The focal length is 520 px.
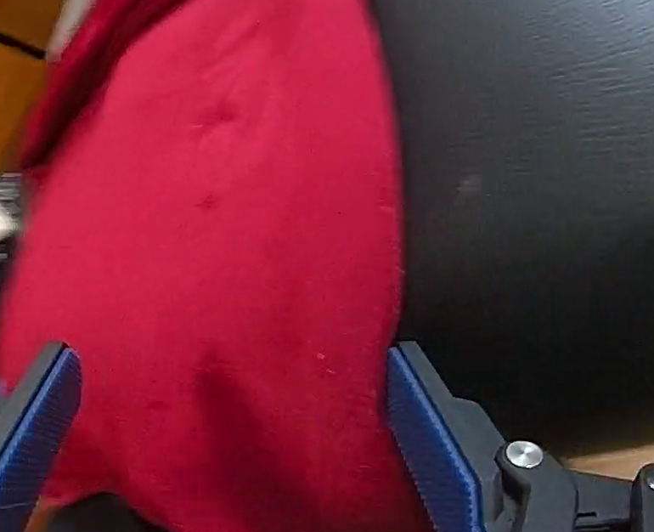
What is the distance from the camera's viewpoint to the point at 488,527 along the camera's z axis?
0.07m

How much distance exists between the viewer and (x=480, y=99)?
0.413ft

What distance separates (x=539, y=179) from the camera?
0.11m

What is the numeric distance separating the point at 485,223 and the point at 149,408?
0.13 metres

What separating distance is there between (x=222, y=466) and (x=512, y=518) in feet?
0.35

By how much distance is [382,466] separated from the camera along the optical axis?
0.392 feet

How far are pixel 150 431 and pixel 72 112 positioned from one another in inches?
12.19

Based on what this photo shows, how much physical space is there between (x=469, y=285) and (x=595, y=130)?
0.04 metres

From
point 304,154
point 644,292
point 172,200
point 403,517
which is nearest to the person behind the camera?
point 644,292

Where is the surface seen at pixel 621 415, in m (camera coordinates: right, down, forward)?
(0.059, 0.030, 0.088)

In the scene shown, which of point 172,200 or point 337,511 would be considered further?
point 172,200

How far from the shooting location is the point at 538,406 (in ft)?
0.33

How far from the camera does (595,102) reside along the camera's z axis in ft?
0.33

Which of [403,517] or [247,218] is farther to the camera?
[247,218]

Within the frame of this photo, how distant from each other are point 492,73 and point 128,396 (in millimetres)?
169

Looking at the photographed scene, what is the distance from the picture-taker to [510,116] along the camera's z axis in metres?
0.12

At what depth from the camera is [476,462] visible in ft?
0.26

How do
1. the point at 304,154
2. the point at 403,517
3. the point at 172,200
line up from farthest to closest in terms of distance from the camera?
the point at 172,200 > the point at 304,154 > the point at 403,517

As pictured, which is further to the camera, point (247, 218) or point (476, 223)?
point (247, 218)

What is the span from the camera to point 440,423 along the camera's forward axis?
0.09 meters

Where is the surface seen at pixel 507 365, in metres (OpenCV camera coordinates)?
(0.039, 0.022, 0.106)

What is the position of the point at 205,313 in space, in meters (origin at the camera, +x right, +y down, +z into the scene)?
(-0.039, 0.016, 0.166)

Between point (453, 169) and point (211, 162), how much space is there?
0.330ft
